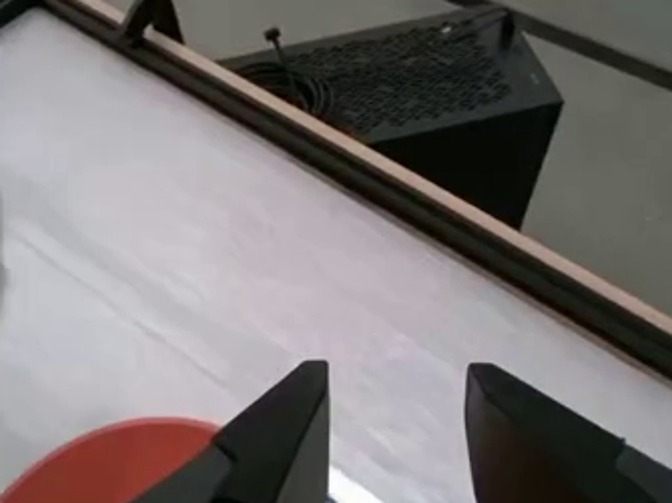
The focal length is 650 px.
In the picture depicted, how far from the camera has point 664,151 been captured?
1720 mm

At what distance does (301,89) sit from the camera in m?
0.983

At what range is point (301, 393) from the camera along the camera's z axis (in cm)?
9.0

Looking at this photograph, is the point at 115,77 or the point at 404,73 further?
the point at 404,73

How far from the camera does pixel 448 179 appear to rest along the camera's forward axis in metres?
1.055

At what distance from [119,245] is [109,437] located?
0.858ft

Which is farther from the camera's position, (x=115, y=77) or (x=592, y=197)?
(x=592, y=197)

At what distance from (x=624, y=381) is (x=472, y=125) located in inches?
23.99

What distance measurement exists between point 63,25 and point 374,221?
0.422 meters

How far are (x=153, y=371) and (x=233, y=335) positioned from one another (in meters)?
0.061

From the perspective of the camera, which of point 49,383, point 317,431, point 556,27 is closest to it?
point 317,431

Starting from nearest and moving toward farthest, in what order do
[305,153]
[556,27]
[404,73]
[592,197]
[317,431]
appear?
1. [317,431]
2. [305,153]
3. [404,73]
4. [592,197]
5. [556,27]

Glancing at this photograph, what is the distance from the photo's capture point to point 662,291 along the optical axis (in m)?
1.470

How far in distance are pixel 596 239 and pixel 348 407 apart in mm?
1304

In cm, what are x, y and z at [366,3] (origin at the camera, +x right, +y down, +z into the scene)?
(9.5, -78.3, 209.9)

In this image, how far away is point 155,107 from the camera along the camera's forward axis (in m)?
0.612

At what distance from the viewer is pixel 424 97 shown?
3.258 feet

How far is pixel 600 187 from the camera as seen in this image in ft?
5.448

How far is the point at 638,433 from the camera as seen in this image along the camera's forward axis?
0.404 meters

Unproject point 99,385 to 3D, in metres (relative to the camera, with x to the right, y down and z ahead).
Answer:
(-0.165, 0.094, 0.449)

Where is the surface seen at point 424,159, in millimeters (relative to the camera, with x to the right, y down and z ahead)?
(133, -138, 997)

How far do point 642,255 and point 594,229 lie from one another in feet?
0.409

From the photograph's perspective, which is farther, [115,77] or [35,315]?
[115,77]
